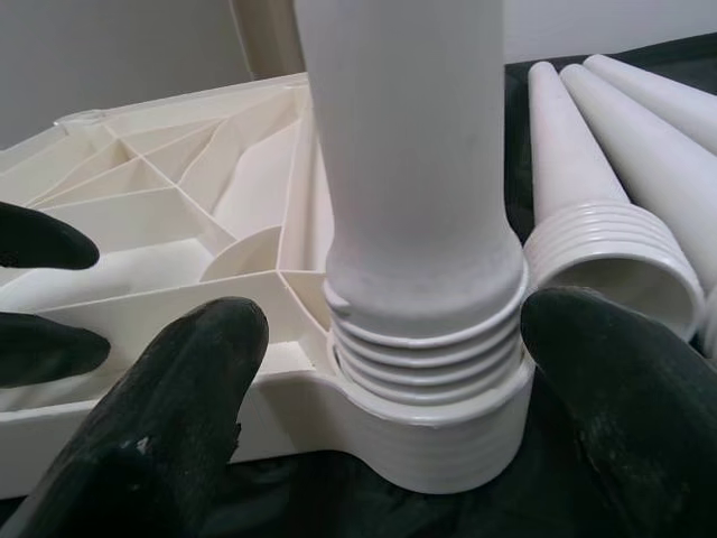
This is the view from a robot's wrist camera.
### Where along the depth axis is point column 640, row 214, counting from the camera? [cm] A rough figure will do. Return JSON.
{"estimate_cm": 14}

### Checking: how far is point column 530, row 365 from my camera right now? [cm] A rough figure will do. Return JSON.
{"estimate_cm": 11}

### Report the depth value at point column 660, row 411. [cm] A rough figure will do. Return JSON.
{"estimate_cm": 6}

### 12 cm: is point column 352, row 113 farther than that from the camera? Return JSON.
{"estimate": false}

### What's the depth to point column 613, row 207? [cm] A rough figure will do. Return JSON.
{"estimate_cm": 14}

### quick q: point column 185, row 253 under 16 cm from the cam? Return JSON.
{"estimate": false}

